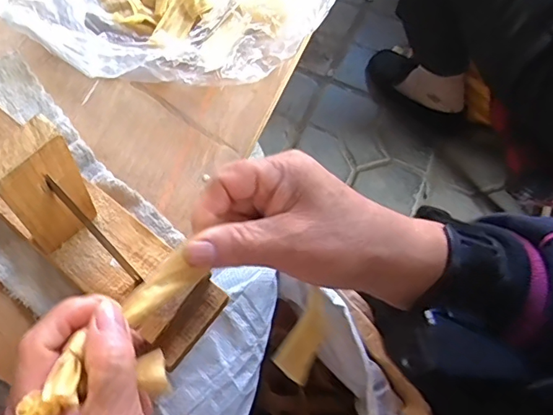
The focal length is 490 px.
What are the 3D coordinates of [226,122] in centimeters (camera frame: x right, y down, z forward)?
(-4.2, -7.1, 40.4)

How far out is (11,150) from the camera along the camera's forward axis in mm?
230

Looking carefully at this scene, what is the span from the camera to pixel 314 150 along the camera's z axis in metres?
0.966

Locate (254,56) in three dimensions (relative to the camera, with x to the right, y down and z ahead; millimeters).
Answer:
(-19, -122, 390)

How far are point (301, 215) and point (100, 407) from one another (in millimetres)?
133

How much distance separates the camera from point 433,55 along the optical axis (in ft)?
2.844

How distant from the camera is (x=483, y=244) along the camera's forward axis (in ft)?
0.977

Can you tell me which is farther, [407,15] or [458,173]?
[458,173]

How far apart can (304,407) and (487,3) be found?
58.1cm

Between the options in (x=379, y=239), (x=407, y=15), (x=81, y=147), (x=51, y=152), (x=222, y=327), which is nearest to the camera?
(x=51, y=152)

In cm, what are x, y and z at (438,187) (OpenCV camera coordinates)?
(28.5, -3.9, 96.0)

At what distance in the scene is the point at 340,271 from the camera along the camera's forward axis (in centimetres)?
26.9

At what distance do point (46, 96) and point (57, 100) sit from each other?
0.011 metres

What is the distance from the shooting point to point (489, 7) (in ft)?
2.369

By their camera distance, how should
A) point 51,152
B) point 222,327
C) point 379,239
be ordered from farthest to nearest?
point 222,327 > point 379,239 > point 51,152

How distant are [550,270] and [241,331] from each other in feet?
0.714

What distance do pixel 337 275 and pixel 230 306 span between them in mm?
159

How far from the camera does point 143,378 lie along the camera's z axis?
246 millimetres

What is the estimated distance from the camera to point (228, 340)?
407mm

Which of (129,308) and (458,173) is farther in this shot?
(458,173)

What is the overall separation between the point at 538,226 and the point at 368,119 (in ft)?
2.339

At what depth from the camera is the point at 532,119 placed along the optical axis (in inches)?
24.78

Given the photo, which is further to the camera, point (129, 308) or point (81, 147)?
point (81, 147)
